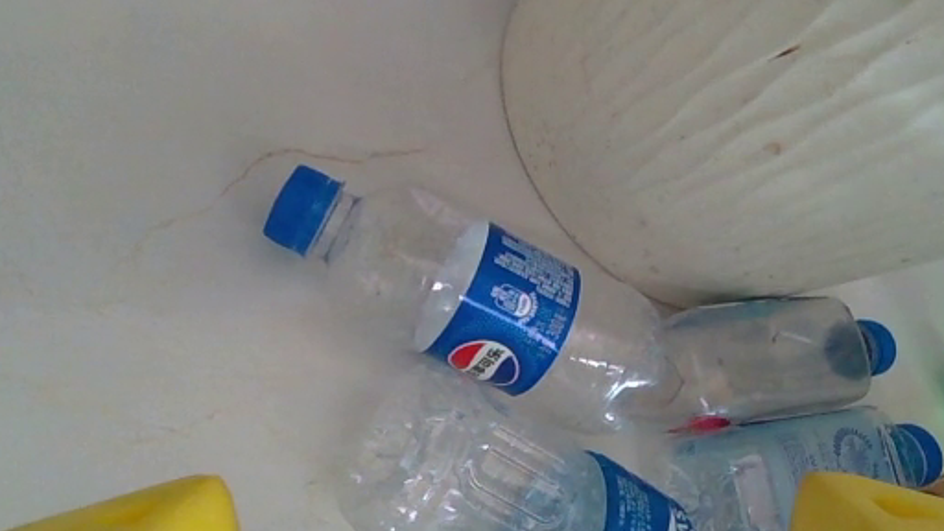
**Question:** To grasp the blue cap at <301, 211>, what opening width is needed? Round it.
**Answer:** Around 0.02 m.

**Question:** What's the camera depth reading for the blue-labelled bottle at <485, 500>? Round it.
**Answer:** Around 0.23 m.

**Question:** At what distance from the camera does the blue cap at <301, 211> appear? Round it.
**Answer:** Around 0.25 m.

